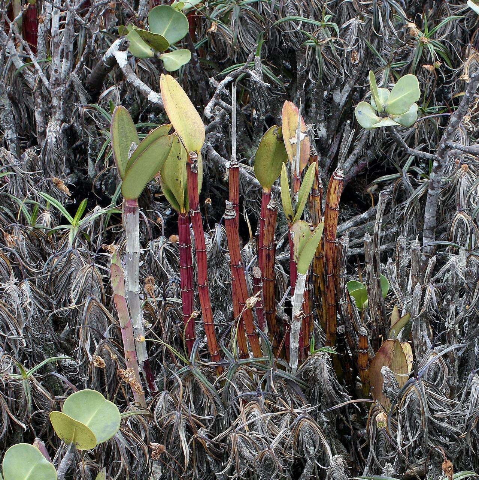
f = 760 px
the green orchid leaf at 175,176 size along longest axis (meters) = 0.120
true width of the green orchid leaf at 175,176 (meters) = 0.041
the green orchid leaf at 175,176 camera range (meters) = 1.190
